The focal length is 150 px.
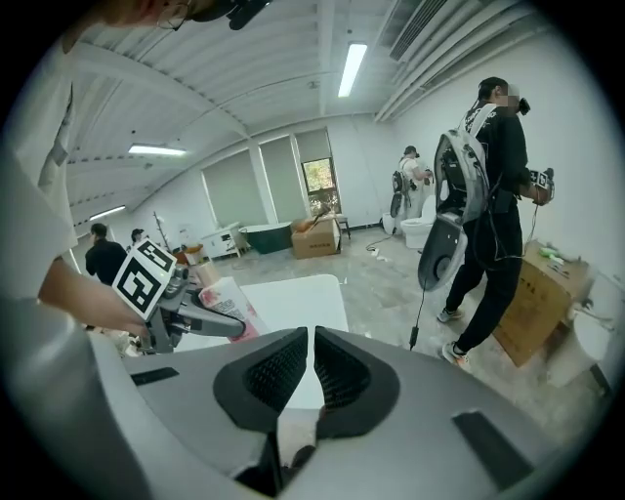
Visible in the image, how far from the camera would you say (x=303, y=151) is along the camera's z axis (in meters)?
3.042

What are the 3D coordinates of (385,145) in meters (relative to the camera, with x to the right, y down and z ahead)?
(1.702, -2.508, 2.834)

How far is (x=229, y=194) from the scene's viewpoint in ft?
10.771

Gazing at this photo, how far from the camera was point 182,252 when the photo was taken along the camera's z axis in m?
3.384

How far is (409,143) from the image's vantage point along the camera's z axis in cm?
234.3

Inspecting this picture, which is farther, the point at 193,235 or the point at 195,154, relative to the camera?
the point at 193,235

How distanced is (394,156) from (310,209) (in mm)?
2431

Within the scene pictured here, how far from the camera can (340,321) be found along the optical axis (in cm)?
63.8

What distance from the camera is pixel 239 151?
114.01 inches

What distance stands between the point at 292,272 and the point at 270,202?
79.36 inches

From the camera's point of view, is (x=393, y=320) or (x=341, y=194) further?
(x=341, y=194)

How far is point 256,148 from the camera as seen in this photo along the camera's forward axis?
2908 millimetres

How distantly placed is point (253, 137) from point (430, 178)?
12.312 ft

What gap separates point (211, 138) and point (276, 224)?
8.074ft

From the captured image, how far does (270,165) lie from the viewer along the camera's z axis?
3.113 meters

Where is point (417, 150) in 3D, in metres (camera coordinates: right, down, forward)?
(2.036, -1.962, 2.193)

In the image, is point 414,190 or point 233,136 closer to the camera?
point 414,190
